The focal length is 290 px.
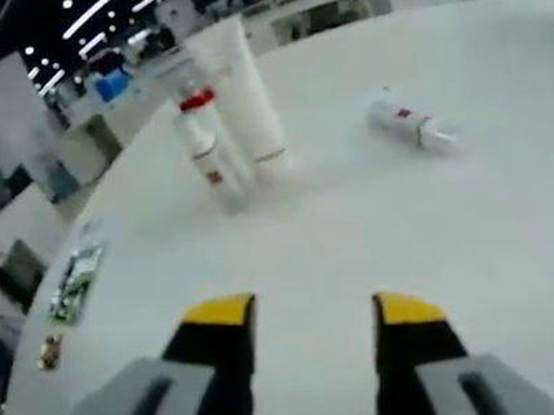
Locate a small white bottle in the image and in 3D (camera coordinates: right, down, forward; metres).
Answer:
(409, 121), at (0.135, -0.087, 0.263)

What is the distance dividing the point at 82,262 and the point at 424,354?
506 millimetres

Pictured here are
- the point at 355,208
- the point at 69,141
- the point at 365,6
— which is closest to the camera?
the point at 355,208

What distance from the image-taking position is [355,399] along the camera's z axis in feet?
0.481

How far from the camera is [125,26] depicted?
4.060 m

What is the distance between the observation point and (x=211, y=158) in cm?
28.0

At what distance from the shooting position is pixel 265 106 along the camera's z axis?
0.285 m

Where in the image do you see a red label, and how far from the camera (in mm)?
(214, 175), 292 mm

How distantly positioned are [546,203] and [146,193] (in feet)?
1.793

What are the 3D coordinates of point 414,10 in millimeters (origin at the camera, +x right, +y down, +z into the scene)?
(429, -626, 679)

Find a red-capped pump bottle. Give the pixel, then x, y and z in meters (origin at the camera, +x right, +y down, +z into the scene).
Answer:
(198,125), at (-0.080, -0.079, 0.269)

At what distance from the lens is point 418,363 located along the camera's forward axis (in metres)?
0.063

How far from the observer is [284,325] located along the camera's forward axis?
0.679ft

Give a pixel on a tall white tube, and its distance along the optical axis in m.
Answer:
(240, 96), 0.266 m

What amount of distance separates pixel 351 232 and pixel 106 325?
30.3 centimetres

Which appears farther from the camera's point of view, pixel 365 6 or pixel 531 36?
pixel 365 6

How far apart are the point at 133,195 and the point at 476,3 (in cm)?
108.9

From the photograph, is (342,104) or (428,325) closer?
(428,325)

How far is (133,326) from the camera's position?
10.46 inches

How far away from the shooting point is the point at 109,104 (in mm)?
2434

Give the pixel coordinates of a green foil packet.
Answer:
(74, 280)

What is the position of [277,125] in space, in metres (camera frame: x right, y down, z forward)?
(0.000, -0.089, 0.303)
